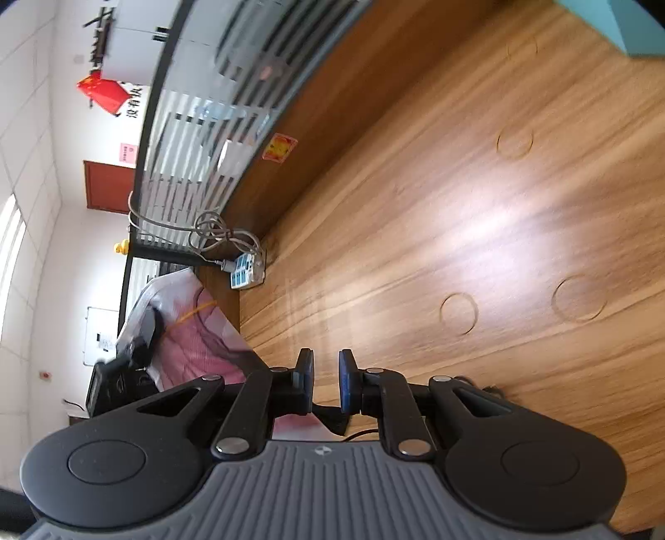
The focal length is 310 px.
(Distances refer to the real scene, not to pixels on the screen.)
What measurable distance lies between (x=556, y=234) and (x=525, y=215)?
0.126ft

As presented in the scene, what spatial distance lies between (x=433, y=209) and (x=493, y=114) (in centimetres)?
13.6

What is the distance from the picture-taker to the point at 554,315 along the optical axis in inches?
7.97

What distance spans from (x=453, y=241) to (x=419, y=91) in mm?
227

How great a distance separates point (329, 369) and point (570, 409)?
366mm

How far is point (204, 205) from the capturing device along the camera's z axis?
63.2 centimetres

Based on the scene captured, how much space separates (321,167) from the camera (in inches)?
22.15

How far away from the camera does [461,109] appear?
0.30 meters

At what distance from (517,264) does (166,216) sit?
68.7 cm

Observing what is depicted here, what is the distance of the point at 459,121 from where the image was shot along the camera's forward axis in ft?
1.00

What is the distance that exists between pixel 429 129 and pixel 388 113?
0.334 feet

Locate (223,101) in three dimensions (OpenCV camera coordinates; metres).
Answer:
(-0.160, -0.280, 0.397)

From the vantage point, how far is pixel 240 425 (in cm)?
6.2

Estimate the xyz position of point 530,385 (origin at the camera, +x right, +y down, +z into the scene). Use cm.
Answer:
(17.1, 8.6, 20.9)

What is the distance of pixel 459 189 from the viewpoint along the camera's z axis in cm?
30.6

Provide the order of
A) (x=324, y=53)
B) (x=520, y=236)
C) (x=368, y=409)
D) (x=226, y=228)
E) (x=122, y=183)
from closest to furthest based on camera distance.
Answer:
(x=368, y=409) → (x=520, y=236) → (x=324, y=53) → (x=226, y=228) → (x=122, y=183)

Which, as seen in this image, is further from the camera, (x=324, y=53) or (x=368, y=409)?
(x=324, y=53)

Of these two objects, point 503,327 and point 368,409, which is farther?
point 503,327

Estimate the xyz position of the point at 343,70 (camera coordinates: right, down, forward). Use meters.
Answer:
(0.023, -0.306, 0.368)

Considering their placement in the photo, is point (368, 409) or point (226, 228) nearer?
point (368, 409)

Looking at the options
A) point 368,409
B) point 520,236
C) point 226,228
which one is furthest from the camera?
point 226,228

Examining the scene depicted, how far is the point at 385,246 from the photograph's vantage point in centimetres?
40.2

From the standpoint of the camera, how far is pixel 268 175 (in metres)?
0.57
